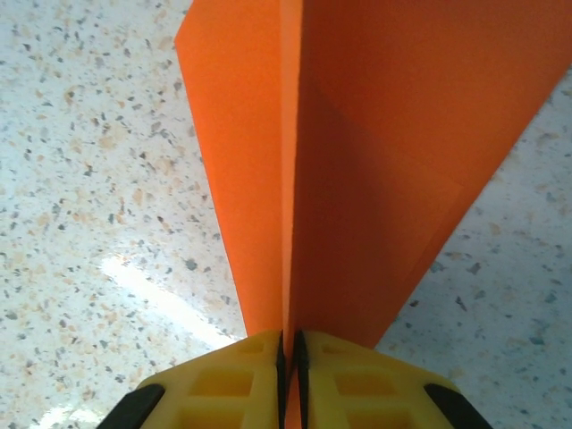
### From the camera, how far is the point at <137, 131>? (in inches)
4.3

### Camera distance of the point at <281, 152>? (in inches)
3.9

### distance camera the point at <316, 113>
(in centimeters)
9.5

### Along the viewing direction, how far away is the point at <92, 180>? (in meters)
0.113

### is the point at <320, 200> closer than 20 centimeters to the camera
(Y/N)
Y

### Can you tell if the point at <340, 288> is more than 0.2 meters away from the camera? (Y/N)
N

